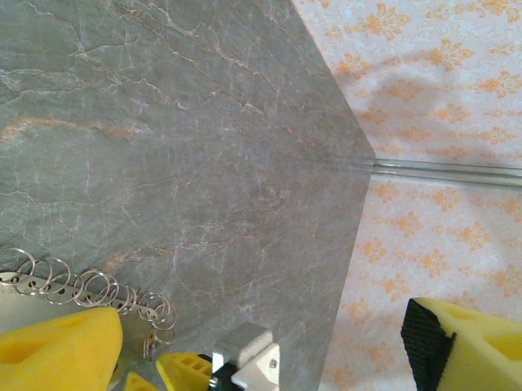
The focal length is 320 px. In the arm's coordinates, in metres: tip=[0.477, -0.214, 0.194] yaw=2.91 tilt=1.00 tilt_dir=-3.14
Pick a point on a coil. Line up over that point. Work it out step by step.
Coil: at (95, 283)
Where the gripper would land: (17, 217)
Gap right in the image ≈ 0.038 m
Gap up in the image ≈ -0.062 m
Image right, in the arm's axes = (cos(yaw), sin(yaw)) = (cos(2.91), sin(2.91)) = (-0.973, 0.230)
Image up, in the arm's axes = (-sin(yaw), cos(yaw)) = (-0.230, -0.973)
Move = gap right × image right + gap up × image up = 0.038 × (-0.973, 0.230) + (-0.062) × (-0.230, -0.973) = (-0.023, 0.069) m
New position = tip + move = (0.477, -0.214) + (-0.023, 0.069) = (0.454, -0.145) m
Length of the move = √((-0.023)² + 0.069²) = 0.073 m
Lined up already (within 0.02 m)? 0.073 ≥ 0.02, so no
